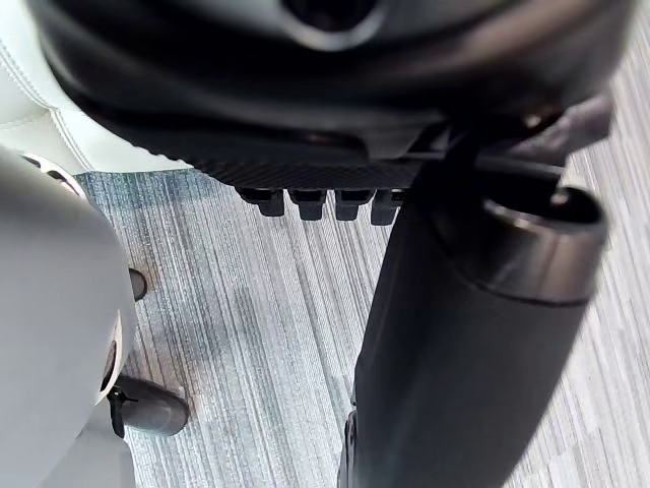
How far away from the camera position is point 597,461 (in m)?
0.792

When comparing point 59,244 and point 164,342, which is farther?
point 164,342

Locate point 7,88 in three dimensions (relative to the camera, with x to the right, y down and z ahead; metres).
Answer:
(-0.260, -0.135, 0.230)

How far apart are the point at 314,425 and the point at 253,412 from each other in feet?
0.375

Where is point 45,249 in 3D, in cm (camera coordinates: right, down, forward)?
(-11.5, -0.4, 11.9)

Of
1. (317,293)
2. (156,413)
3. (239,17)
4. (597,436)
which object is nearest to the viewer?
(239,17)

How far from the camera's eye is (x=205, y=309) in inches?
20.23

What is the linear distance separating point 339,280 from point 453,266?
0.555 meters

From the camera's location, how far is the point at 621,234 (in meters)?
0.909

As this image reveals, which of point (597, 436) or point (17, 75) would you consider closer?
point (17, 75)

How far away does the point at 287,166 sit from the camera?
0.176 feet

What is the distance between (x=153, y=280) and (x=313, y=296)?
0.875 feet

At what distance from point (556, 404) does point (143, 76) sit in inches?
38.91

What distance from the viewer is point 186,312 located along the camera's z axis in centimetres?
50.4

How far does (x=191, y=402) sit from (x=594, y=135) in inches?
22.86

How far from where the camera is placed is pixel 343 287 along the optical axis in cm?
59.7

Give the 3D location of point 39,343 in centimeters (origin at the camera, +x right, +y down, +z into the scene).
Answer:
(-11.2, 3.1, 11.3)

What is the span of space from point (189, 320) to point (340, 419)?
0.328 m

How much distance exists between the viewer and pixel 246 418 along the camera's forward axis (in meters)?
0.520

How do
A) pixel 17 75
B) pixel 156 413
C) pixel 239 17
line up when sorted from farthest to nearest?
pixel 156 413 → pixel 17 75 → pixel 239 17

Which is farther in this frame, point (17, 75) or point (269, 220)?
point (269, 220)

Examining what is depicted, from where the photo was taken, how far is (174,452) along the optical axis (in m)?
0.482

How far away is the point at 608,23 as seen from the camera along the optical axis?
44mm
